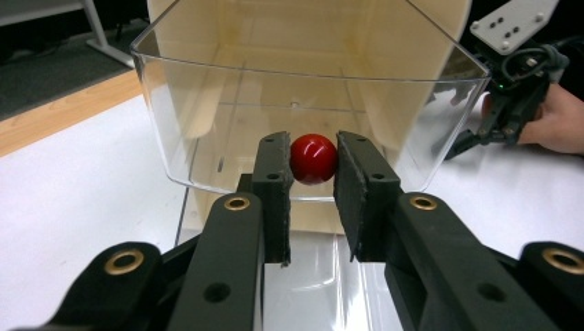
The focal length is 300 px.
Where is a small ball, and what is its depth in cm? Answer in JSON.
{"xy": [313, 159], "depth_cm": 10.1}
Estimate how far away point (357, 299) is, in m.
0.210
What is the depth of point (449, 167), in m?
0.319
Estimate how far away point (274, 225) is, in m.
0.081
